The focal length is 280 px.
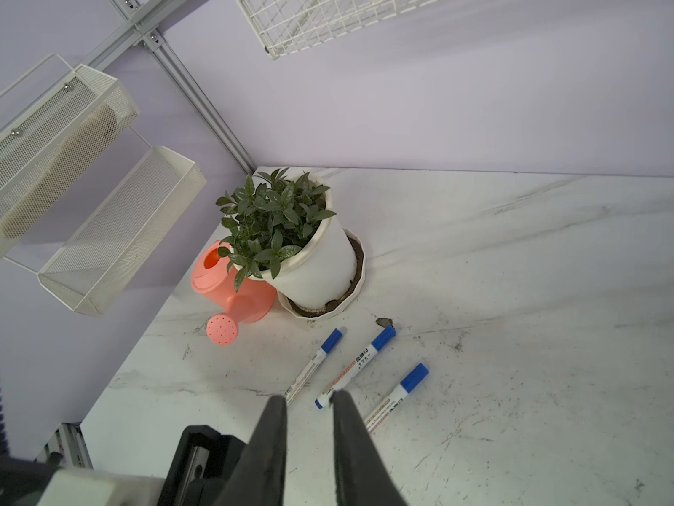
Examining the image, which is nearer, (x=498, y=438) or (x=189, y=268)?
(x=498, y=438)

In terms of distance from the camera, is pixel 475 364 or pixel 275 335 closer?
pixel 475 364

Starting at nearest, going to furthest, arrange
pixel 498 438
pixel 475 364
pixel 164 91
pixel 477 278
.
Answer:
pixel 498 438, pixel 475 364, pixel 477 278, pixel 164 91

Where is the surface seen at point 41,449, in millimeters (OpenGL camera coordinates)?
(-634, -392, -545)

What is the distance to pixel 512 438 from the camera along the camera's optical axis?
0.30 m

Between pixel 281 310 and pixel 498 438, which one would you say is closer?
pixel 498 438

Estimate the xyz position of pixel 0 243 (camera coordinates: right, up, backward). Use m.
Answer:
(-0.490, 0.013, -0.358)

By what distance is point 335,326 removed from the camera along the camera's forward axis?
0.43 meters

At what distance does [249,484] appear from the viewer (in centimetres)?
6.0

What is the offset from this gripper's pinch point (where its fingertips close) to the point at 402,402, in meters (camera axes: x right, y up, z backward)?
(0.085, -0.115, -0.251)

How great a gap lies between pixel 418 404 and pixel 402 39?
415 mm

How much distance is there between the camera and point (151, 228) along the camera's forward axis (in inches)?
19.48

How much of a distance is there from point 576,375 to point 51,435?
3.018ft

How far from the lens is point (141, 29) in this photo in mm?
514

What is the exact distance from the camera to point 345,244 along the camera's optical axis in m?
0.42

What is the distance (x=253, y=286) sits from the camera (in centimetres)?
45.0

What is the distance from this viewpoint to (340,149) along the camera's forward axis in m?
0.58

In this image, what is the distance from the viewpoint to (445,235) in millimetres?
437

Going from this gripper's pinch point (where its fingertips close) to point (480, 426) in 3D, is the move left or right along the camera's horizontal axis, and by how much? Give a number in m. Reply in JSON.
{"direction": "right", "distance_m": 0.154}

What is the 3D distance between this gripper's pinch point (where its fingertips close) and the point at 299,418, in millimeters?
331

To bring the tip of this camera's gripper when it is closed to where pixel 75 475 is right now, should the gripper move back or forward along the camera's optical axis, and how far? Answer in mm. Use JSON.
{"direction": "back", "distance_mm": 19}

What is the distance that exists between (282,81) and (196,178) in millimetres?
246

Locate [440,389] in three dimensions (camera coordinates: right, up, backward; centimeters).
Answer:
(11.5, -14.3, -33.9)

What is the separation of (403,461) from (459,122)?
410mm

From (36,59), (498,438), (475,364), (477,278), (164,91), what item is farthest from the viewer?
(164,91)

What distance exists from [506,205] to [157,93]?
2.320 feet

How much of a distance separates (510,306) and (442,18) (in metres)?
0.32
